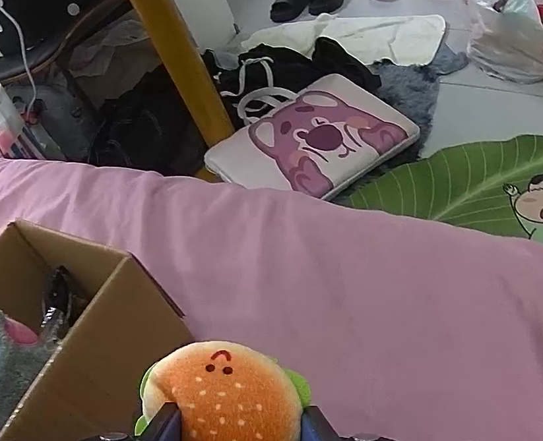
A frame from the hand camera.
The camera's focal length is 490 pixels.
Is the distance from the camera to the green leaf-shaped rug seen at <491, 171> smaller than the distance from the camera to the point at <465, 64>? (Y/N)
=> Y
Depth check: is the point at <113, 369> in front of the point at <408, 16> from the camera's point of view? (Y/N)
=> Y
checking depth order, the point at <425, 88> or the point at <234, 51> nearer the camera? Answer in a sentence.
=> Checking the point at <425, 88> against the point at <234, 51>, the one with less depth is the point at <425, 88>.
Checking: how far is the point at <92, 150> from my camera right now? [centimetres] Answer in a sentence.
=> Measured from the camera, the point at <92, 150> is 124.3 cm away.
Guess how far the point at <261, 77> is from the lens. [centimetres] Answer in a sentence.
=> The point at <261, 77> appears at a camera distance of 115.9 cm.
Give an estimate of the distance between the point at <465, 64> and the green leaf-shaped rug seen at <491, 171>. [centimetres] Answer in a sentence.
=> As the crow flies, the point at <465, 64> to the green leaf-shaped rug seen at <491, 171> is 41.6 cm.
